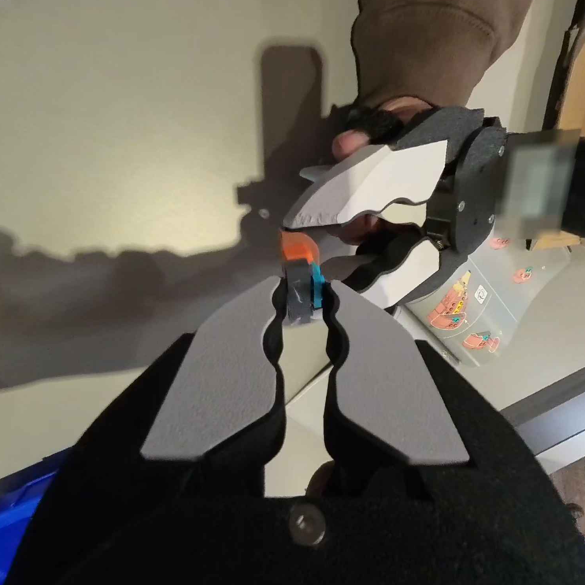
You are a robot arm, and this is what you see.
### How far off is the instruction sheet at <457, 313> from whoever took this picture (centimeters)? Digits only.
31.2

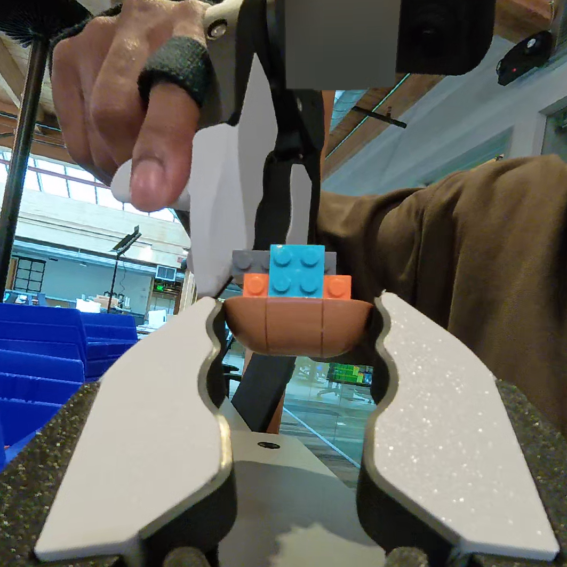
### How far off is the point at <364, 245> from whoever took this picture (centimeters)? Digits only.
40.0

